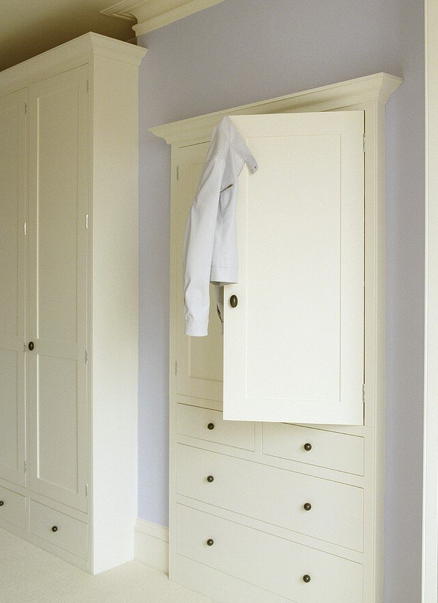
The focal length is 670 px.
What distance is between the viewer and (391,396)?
236 centimetres

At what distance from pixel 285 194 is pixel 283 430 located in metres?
0.92

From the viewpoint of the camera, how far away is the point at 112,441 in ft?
10.7

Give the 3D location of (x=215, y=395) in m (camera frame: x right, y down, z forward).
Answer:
(-0.02, 0.41, 2.88)

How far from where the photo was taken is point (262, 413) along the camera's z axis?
245cm

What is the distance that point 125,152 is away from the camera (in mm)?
3299

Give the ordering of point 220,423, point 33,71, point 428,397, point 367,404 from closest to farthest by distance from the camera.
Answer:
point 428,397 → point 367,404 → point 220,423 → point 33,71

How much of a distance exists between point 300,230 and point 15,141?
197 centimetres

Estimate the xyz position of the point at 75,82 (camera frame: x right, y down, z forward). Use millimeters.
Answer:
(-688, -1049, 3262)

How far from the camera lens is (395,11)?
2349 millimetres

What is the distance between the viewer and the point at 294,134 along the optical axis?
2415 millimetres

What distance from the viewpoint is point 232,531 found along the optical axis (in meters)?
2.80

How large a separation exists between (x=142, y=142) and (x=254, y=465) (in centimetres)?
166

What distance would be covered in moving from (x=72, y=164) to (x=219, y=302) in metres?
1.19

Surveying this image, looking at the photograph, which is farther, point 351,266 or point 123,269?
point 123,269

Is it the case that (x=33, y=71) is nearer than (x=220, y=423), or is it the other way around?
(x=220, y=423)

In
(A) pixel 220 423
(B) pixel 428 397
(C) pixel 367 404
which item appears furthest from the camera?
(A) pixel 220 423

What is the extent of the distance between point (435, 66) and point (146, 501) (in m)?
2.38

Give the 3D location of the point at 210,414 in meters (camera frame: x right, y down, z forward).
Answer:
(-0.04, 0.49, 2.91)

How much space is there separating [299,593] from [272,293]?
117cm

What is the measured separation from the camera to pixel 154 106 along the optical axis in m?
3.28

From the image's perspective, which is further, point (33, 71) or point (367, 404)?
point (33, 71)

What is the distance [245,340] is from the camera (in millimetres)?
2479
